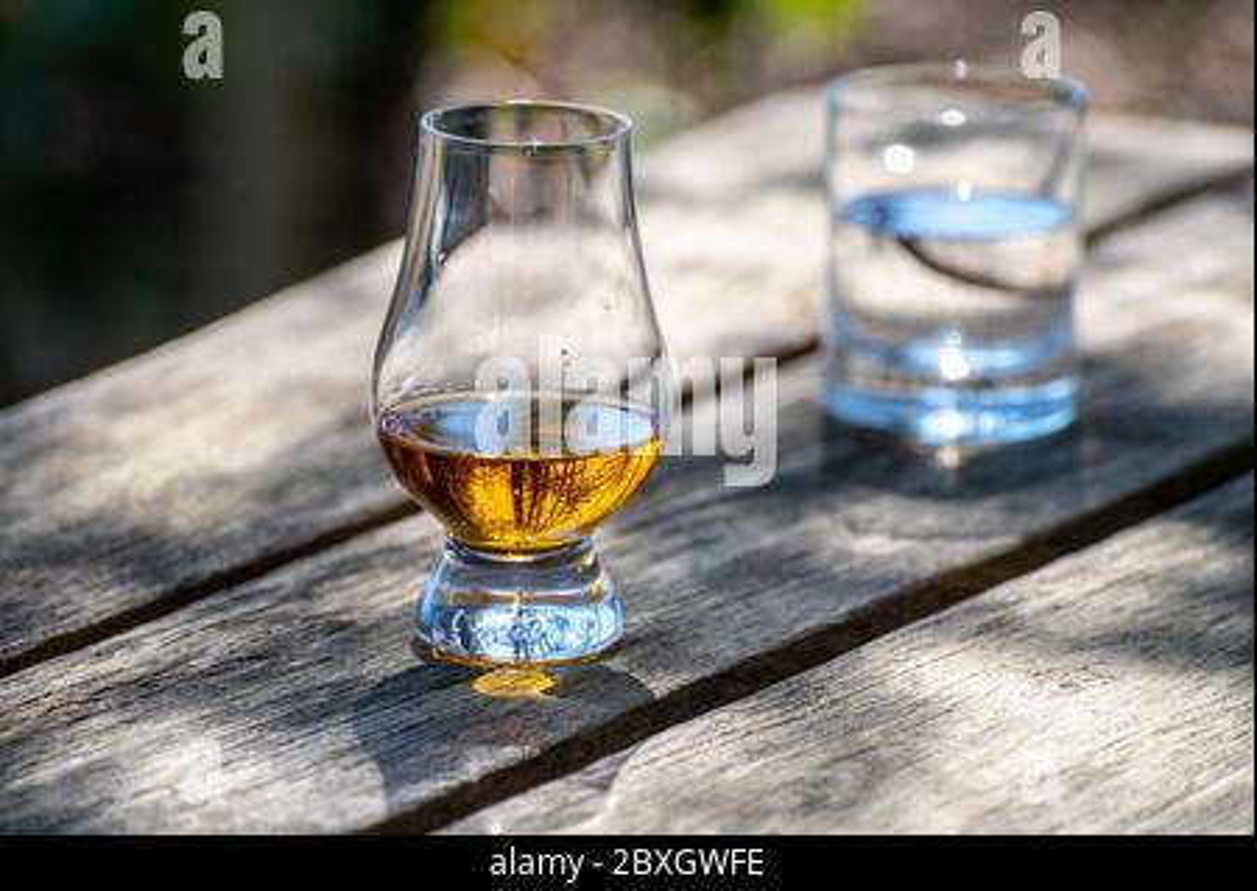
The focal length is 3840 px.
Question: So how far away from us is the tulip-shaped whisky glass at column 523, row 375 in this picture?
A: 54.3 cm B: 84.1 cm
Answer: B

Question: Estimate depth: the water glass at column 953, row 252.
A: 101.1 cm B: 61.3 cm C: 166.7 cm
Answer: A

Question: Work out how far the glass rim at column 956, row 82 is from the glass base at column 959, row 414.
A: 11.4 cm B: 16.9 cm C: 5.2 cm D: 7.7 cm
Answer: A

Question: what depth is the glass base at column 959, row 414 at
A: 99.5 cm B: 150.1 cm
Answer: A

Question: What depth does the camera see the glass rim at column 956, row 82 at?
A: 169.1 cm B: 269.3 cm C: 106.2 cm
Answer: C

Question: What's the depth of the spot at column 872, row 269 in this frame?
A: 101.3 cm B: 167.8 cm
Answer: A

